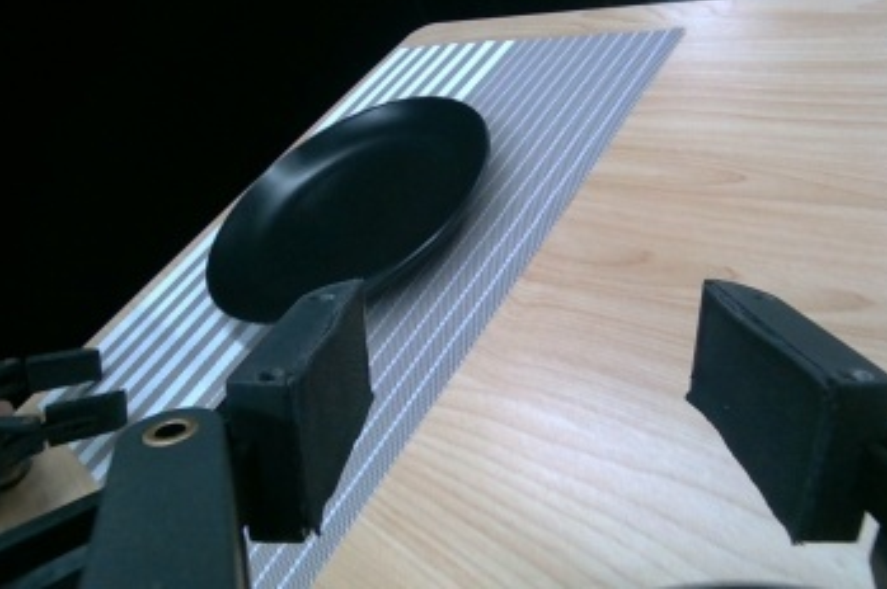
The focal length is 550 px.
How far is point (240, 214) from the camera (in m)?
0.410
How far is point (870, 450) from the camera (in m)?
0.067
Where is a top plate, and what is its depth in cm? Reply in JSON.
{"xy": [352, 204], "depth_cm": 40.2}
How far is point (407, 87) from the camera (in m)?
0.500
